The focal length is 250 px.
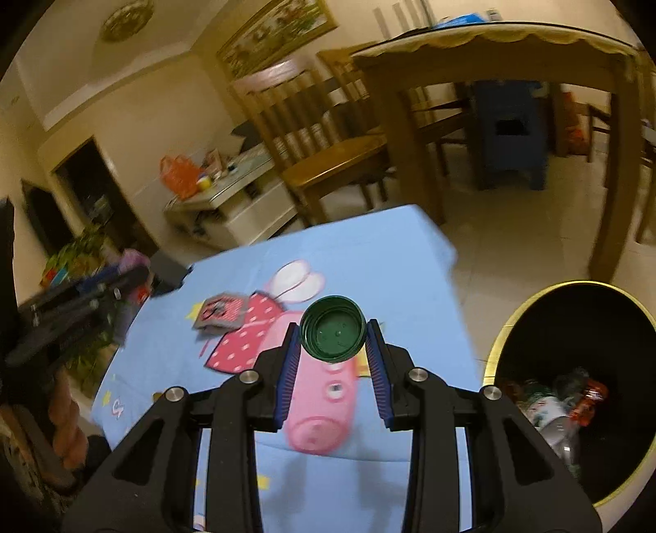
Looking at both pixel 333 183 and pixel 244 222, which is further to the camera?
pixel 244 222

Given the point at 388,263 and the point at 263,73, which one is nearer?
the point at 388,263

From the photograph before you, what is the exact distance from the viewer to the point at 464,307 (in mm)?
712

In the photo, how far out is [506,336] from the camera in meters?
0.188

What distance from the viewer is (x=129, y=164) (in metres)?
2.311

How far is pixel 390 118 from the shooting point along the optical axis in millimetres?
647

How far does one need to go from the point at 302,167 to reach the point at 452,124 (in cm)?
69.4

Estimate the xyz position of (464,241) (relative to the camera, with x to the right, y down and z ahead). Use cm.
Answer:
(54.2, -9.3, 92.6)

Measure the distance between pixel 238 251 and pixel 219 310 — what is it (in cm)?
19.3

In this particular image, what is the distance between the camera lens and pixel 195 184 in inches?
66.48

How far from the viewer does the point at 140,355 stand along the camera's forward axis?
1.120 feet

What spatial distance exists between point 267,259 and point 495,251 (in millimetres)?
848

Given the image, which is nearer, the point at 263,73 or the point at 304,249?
the point at 304,249

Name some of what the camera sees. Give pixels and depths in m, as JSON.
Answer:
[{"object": "black trash bin", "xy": [498, 349], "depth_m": 0.184}, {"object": "dark green bottle cap", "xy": [333, 334], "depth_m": 0.118}]

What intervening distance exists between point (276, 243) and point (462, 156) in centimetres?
170.0

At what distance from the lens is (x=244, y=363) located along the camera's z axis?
0.246m

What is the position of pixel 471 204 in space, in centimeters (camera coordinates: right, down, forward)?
(69.1, -29.1, 108.1)

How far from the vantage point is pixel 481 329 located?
0.628m
